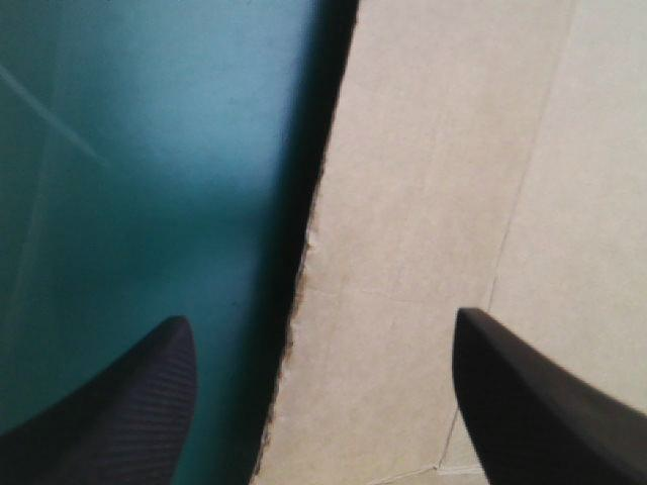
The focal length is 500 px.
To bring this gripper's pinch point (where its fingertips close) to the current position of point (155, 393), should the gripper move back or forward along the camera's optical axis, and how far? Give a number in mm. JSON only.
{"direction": "back", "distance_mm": 26}

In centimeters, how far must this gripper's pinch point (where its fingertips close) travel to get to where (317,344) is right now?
6.7

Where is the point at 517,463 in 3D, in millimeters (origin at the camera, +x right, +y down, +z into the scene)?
(34, 43, 87)

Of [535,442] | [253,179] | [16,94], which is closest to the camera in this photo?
[535,442]

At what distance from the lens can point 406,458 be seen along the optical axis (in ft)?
0.732

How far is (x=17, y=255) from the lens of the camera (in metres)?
0.144

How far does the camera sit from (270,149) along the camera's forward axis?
0.167 metres

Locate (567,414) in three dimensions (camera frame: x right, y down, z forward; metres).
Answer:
(0.036, 0.029, 0.074)

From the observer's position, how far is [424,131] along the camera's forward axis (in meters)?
0.188

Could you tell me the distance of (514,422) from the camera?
8.8 centimetres

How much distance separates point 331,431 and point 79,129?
144 mm

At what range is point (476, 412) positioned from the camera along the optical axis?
10.5 cm

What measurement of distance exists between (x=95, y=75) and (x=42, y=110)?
0.056 feet

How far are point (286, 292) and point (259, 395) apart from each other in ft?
0.133

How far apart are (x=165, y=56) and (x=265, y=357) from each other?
108mm

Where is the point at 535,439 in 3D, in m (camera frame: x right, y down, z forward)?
(0.034, 0.035, 0.080)

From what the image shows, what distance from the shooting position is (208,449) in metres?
0.182

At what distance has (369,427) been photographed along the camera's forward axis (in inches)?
8.23

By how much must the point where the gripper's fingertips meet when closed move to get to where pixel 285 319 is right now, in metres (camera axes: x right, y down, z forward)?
(-0.014, 0.006, 0.064)

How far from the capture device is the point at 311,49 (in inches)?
6.52

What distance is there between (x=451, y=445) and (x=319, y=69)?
18.1 centimetres

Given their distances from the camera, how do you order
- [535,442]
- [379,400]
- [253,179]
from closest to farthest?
[535,442] → [253,179] → [379,400]

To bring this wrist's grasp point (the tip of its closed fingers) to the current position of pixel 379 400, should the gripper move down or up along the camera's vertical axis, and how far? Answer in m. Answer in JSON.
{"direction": "down", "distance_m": 0.044}

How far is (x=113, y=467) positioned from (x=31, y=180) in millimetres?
95

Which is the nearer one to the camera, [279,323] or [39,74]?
[39,74]

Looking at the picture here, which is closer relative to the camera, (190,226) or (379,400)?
(190,226)

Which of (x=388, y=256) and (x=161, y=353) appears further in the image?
(x=388, y=256)
